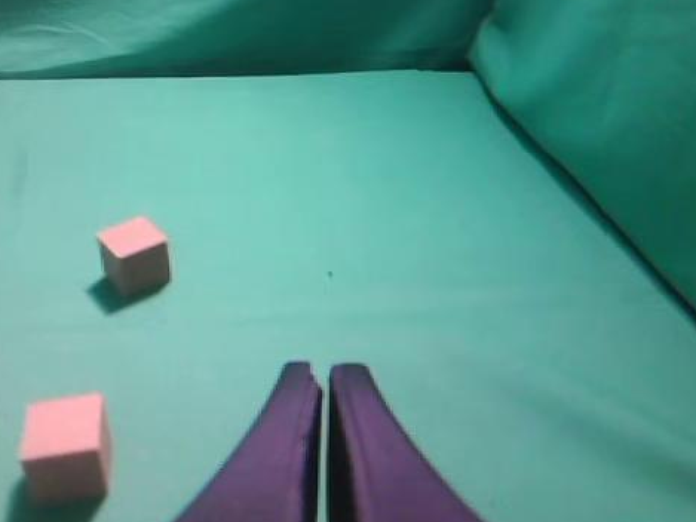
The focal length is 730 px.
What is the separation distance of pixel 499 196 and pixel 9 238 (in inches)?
13.18

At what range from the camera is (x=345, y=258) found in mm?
459

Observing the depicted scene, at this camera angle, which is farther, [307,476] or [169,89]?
[169,89]

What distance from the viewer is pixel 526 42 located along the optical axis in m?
0.62

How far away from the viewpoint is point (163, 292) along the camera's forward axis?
0.43 meters

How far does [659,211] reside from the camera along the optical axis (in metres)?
0.45

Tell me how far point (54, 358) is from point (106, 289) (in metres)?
0.06

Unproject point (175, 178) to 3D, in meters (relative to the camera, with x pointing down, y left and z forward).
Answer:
(-0.061, 0.128, 0.536)

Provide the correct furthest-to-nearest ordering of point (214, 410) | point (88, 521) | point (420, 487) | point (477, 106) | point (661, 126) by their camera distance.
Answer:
point (477, 106) → point (661, 126) → point (214, 410) → point (88, 521) → point (420, 487)

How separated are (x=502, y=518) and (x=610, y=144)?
0.919 feet

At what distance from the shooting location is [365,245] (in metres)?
0.47

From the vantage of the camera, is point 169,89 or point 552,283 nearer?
point 552,283

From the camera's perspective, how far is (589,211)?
0.51 metres

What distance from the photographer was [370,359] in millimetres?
387

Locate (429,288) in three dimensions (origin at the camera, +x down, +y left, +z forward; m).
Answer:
(0.016, -0.048, 0.436)

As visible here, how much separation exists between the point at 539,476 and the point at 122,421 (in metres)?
0.19

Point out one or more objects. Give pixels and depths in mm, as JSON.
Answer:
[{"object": "cloth wall", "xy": [649, 91], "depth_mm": 450}]

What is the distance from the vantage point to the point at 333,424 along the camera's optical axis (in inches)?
3.97
